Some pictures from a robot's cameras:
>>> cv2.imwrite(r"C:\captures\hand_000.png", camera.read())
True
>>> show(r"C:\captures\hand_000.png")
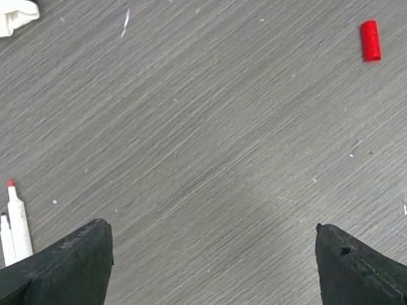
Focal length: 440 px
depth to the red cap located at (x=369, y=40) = 13.3 inches
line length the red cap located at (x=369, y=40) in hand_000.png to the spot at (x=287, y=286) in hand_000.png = 7.9 inches
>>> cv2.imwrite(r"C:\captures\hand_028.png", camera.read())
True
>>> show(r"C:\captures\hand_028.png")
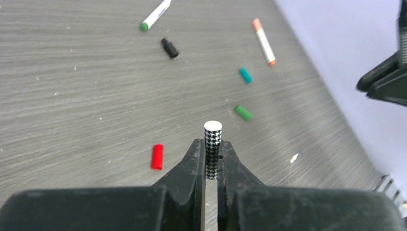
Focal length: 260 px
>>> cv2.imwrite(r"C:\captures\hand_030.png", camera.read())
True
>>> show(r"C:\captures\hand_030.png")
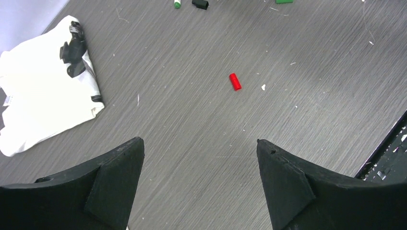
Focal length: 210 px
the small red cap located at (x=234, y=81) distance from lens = 14.4 inches
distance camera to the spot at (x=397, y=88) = 12.4 inches
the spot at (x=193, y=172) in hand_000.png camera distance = 13.6 inches
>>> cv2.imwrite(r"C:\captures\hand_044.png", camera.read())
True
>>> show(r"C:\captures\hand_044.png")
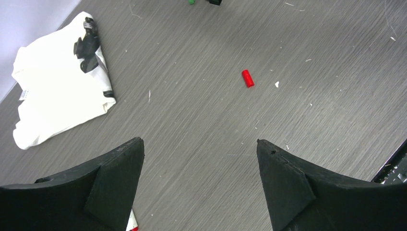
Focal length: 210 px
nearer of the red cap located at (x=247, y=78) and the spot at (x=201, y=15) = the red cap located at (x=247, y=78)
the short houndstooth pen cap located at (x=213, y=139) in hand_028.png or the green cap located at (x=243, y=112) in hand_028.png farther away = the green cap
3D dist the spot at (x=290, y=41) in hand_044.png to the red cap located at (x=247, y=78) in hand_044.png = 3.9 inches
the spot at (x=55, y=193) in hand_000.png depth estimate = 14.1 inches
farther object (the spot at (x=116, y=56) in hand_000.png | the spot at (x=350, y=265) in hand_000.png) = the spot at (x=116, y=56) in hand_000.png
